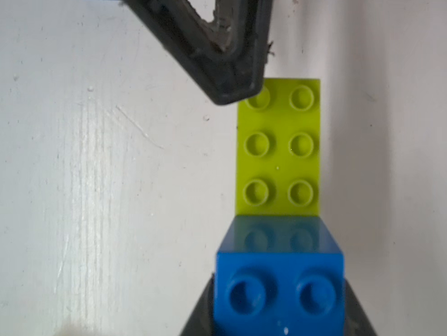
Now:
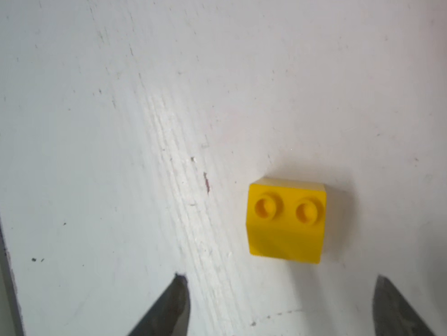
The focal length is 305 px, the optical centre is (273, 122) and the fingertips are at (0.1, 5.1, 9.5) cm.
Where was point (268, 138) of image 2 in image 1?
[59, 314]
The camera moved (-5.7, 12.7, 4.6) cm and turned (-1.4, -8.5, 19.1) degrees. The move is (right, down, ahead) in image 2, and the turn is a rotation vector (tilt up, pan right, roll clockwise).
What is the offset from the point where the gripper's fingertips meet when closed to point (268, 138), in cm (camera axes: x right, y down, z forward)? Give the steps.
Match in image 1: (59, 314)
Lens distortion: small
With the camera's turn undone = (59, 314) rotated by (1.4, 8.5, -19.1) degrees = (187, 338)
Disparity in y = 338 - 138 = 200 px
Pixels from centre = 338 - 122 = 216 px
Depth = (focal length * move down - pixels from centre * move ahead) / disparity = (305 * 12.7 - 216 * 4.6) / 200 = (3873.5 - 993.6) / 200 = 2879.9 / 200 = 14.4 cm
Right of the camera = (x - centre x) * depth / focal length = (268 - 273) * 14.4 / 305 = -0.2 cm
Down from the camera = (y - centre y) * depth / focal length = (138 - 122) * 14.4 / 305 = 0.8 cm
Offset = (right, down, depth) - fingertips = (-0.2, 0.8, 14.4) - (0.1, 5.1, 9.5) = (-0.3, -4.3, 4.9) cm
Would the fingertips close on that exact spot? no
